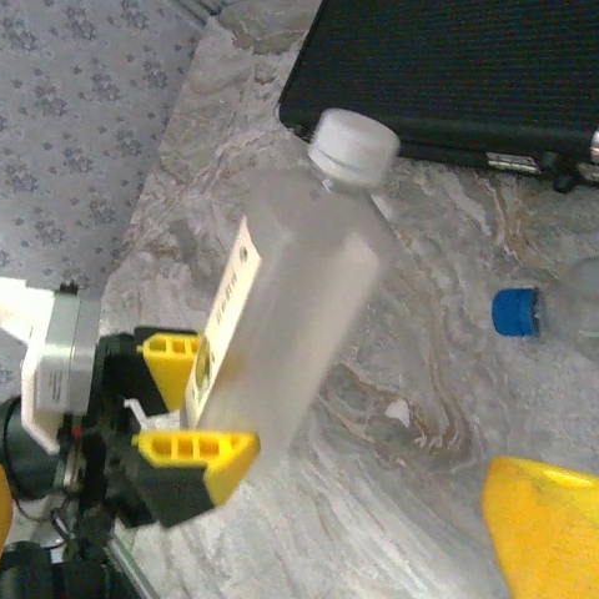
1. Reading the scene right to left like a line of text, which comes first, the white cap near (350, 139) or the blue-capped bottle near (588, 312)?
[A] the white cap [B] the blue-capped bottle
B
2. If you stood behind the lens, would the blue-capped bottle near (588, 312) be on your right compared to the frosted bottle near (290, 282)?
[A] no [B] yes
B
